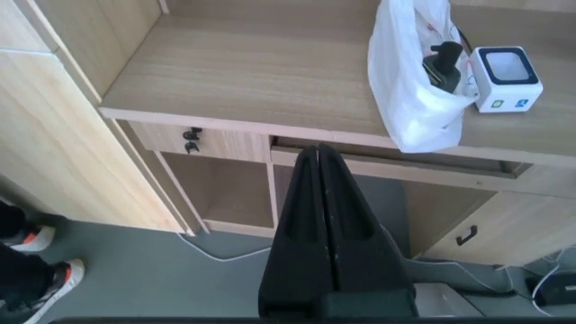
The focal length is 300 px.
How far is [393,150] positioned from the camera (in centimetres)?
58.9

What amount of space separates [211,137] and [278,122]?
155mm

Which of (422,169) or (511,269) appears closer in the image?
(422,169)

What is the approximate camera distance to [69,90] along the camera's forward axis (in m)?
0.50

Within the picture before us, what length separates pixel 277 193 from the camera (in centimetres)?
82.0

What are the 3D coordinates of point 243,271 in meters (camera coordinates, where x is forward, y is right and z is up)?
(1.073, -0.161, -0.366)

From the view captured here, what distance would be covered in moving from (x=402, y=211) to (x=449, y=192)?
0.34 meters

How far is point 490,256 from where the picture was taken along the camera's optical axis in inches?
36.80

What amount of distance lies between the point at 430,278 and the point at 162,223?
964 millimetres

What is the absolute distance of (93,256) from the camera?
1.11m

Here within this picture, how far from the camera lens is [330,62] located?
610mm

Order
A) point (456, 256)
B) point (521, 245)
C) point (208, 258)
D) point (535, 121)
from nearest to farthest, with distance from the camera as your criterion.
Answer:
point (535, 121) < point (521, 245) < point (456, 256) < point (208, 258)

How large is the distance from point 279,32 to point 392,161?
38.5 centimetres

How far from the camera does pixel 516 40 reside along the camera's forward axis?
0.66 meters

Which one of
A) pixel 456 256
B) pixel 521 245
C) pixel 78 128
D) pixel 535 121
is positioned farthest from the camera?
pixel 456 256

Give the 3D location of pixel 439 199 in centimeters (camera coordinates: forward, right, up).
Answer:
(88.7, 46.0, -8.5)

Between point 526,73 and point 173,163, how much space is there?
77.9cm

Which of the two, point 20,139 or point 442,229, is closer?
point 20,139

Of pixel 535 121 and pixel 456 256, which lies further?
pixel 456 256

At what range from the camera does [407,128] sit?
43.5 cm

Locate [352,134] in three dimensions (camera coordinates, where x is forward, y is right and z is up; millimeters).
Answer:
(505, 111, 63)

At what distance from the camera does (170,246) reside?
112.8 centimetres

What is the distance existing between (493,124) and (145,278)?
113.8cm
